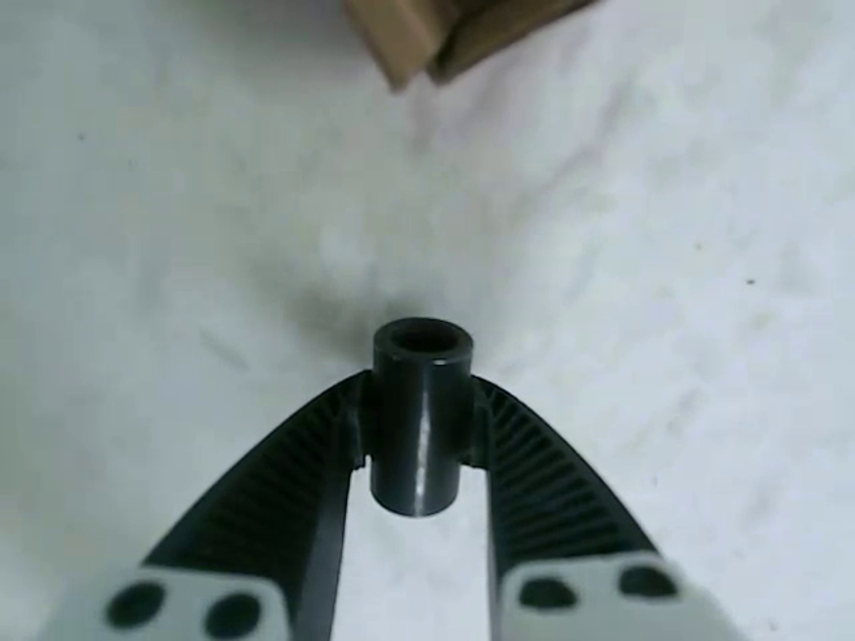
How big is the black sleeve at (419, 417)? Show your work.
Actual size ≈ 4.1 cm
Endpoints: (415, 517), (425, 318)
Size in the image = √((425 - 415)² + (517 - 318)²) = 199 px
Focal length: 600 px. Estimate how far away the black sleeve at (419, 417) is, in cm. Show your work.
Depth = focal length × actual size / size in the image = 600 × 4.1 / 199 = 12.4 cm
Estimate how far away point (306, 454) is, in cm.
10.2
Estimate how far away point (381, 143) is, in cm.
11.6
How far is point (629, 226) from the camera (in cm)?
12.1
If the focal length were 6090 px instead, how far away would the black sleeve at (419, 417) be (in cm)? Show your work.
Depth = focal length × actual size / size in the image = 6090 × 4.1 / 199 = 125.5 cm
